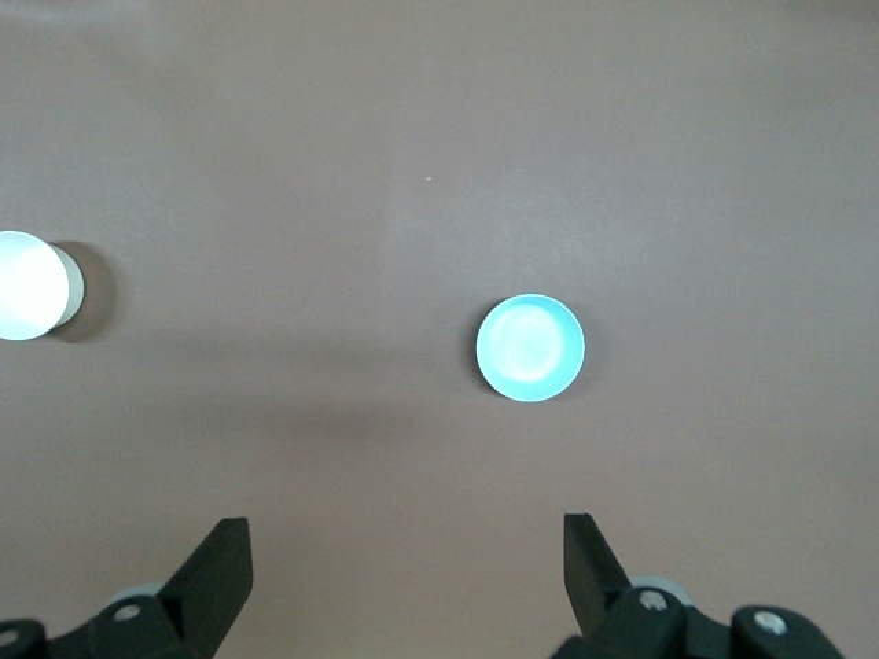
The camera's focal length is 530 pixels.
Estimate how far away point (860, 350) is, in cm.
61.8
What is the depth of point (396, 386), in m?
0.629
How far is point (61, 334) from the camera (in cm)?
62.6
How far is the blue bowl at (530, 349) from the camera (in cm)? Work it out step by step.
True size ~ 12.3 cm
Edges: (475, 348), (585, 348)
Size in pixels = 585 - 475 = 110 px
Distance from the camera = focal length * true size / size in pixels = 530 * 12.3 / 110 = 59.3 cm
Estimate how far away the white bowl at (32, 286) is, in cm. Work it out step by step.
True size ~ 10.5 cm
Edges: (42, 240), (42, 335)
Size in pixels = 335 - 240 = 95 px
Distance from the camera = focal length * true size / size in pixels = 530 * 10.5 / 95 = 58.6 cm
